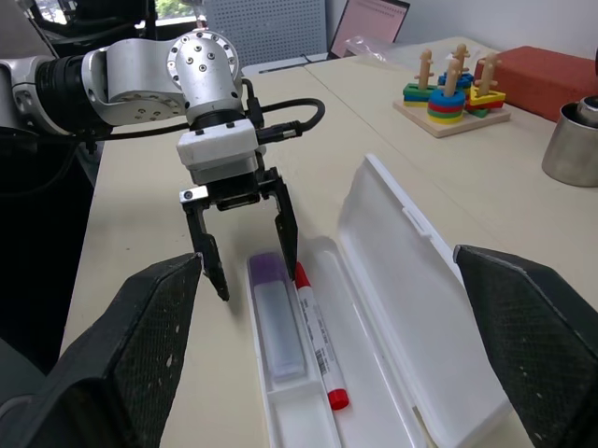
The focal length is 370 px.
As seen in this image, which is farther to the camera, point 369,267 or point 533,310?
point 369,267

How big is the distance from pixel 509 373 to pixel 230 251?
0.983 ft

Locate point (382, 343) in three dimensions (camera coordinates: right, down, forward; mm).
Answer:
(66, 89, 272)

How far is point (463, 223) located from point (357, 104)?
1.068 feet

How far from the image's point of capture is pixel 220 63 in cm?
27.8

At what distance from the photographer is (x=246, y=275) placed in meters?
0.332

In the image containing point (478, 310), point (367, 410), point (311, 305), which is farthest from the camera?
point (311, 305)

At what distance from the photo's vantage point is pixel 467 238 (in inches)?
14.02

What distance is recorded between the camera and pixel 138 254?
37.0 centimetres

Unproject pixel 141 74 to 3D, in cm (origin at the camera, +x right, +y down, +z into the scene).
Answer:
(-11.2, -11.0, 26.8)

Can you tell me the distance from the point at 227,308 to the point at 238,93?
17.4 cm

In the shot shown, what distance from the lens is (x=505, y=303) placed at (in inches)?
3.10

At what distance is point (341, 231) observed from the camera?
360 mm

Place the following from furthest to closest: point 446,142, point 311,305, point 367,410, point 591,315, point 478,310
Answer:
point 446,142, point 311,305, point 367,410, point 478,310, point 591,315

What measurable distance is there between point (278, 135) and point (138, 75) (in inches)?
4.50

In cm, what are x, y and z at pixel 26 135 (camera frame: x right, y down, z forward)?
(-21.5, -7.1, 29.4)

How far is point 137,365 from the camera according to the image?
0.208 ft

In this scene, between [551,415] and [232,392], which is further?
[232,392]

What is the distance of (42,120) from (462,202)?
15.87 inches

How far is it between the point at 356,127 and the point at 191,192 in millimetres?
346

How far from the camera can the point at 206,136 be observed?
0.218 metres

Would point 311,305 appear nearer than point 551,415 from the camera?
No

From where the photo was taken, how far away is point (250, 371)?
0.864 ft
